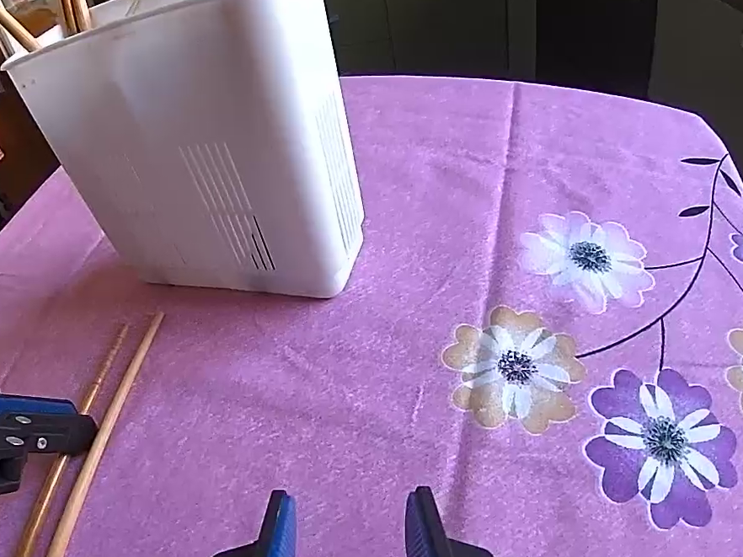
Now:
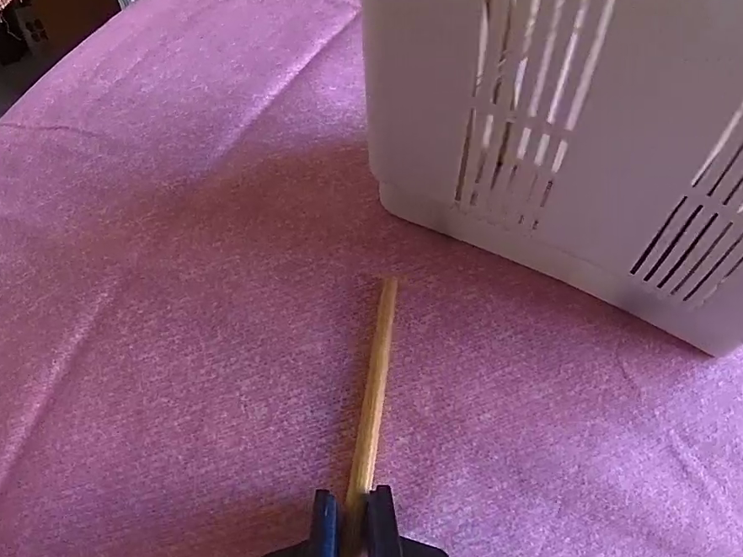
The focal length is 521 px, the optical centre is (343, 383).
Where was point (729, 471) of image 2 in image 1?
[332, 360]
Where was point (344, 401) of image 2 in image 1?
[109, 373]
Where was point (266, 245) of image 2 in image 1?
[87, 313]
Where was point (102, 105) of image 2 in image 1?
[20, 258]
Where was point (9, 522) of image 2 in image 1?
out of view
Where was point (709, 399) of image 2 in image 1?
[319, 323]
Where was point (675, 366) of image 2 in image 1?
[295, 311]
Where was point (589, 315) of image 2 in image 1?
[239, 301]
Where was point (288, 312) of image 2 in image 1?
[92, 340]
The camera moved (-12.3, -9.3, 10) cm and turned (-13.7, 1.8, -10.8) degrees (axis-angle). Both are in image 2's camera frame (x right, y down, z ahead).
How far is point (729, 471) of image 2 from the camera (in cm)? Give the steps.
Same point in image 1: (332, 360)
Lens distortion: too large to triangulate
Depth by eye ~ 12.5 cm
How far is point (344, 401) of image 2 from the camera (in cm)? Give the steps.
Same point in image 1: (109, 373)
Lens distortion: too large to triangulate
Depth by eye ~ 14.1 cm
